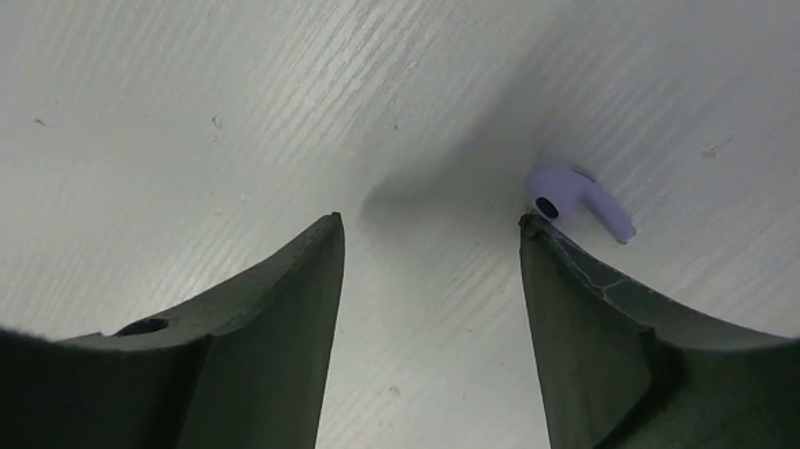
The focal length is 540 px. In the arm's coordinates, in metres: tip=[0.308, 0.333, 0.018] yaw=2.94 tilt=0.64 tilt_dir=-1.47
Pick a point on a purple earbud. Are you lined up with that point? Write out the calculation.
Purple earbud: at (558, 190)
Going straight down, the gripper lands at: (437, 215)
Gap right in the picture ≈ 0.033 m
Gap up in the picture ≈ 0.011 m
Picture right, in the arm's axes = (cos(yaw), sin(yaw)) = (cos(2.94), sin(2.94)) = (-0.980, 0.200)
Picture up, in the arm's axes = (-sin(yaw), cos(yaw)) = (-0.200, -0.980)
Move = gap right × picture right + gap up × picture up = 0.033 × (-0.980, 0.200) + 0.011 × (-0.200, -0.980) = (-0.035, -0.004) m
Target = tip + move = (0.308, 0.333) + (-0.035, -0.004) = (0.273, 0.329) m
Distance to move = √((-0.035)² + (-0.004)²) = 0.035 m
Lined up (within 0.02 m)? 0.035 ≥ 0.02, so no
